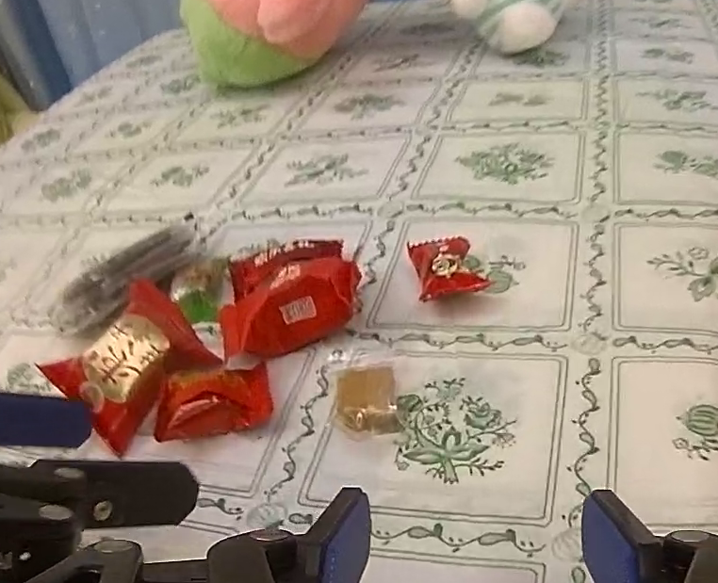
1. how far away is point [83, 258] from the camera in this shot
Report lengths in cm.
About 38.8 cm.
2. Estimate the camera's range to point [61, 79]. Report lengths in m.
Somewhere near 1.321 m.
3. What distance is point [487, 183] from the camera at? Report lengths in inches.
Approximately 13.8 in.
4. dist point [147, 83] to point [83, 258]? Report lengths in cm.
Roughly 29.2 cm in a straight line.
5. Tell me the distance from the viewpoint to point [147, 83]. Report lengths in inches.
That's 24.4 in.
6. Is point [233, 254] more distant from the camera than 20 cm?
Yes.
